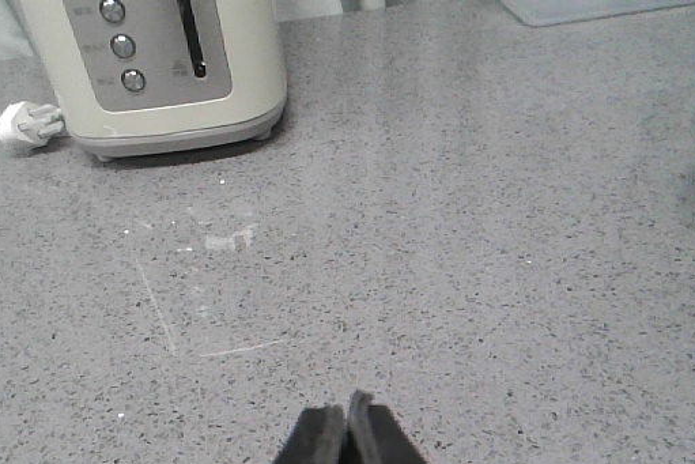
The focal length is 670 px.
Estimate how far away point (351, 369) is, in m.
0.299
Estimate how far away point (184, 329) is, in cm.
32.8
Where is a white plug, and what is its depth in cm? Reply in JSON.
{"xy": [26, 125], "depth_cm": 46.0}
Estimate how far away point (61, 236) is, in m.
0.398
